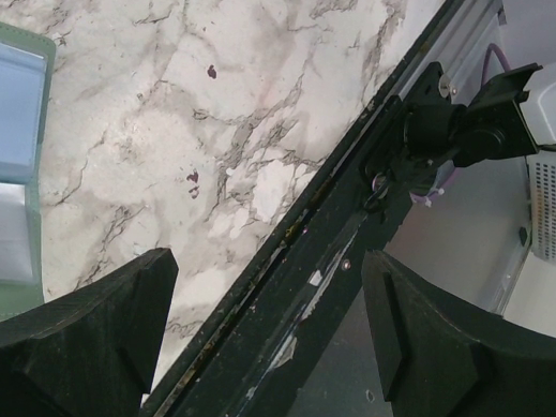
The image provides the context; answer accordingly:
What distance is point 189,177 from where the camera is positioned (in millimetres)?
313

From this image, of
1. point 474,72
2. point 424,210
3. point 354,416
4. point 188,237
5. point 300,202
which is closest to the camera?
point 188,237

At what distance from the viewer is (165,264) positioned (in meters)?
0.141

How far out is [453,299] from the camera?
0.097 metres

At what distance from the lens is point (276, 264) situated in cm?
39.0

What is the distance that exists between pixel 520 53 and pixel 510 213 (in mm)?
297

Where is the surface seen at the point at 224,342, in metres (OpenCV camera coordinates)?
(-0.046, 0.115, 0.361)

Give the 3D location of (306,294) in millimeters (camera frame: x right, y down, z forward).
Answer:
(29, 86, 423)

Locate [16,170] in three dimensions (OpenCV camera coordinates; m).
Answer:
(-0.140, -0.020, 0.226)

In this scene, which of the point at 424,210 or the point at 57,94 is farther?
the point at 424,210

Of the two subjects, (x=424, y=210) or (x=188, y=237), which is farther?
(x=424, y=210)

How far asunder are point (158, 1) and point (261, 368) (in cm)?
31.5

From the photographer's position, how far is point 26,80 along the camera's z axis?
0.733 ft

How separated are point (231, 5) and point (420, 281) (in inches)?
10.99

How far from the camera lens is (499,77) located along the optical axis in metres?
0.416

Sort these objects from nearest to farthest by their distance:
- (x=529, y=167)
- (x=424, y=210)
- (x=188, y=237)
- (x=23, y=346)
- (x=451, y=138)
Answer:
(x=23, y=346)
(x=188, y=237)
(x=451, y=138)
(x=424, y=210)
(x=529, y=167)

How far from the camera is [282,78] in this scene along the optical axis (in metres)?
0.361

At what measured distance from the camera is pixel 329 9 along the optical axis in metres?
0.388

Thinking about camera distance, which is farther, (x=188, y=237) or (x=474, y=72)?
(x=474, y=72)

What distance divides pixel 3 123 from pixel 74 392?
0.189 metres

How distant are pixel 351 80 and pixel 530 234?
692 millimetres

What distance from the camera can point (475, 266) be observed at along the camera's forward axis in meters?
0.708

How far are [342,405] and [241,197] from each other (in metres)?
0.296
